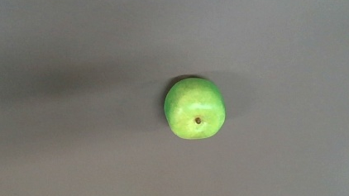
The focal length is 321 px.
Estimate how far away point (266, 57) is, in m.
0.439
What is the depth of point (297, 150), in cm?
52.2
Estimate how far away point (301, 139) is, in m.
0.511
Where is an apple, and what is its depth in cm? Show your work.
Location: (195, 107)
Opposite edges: (163, 109), (225, 109)
Size in pixels = 225 - 163 = 62 px
Physical size ≈ 8.0 cm
Distance = focal length * physical size / size in pixels = 321 * 8.0 / 62 = 41.4 cm
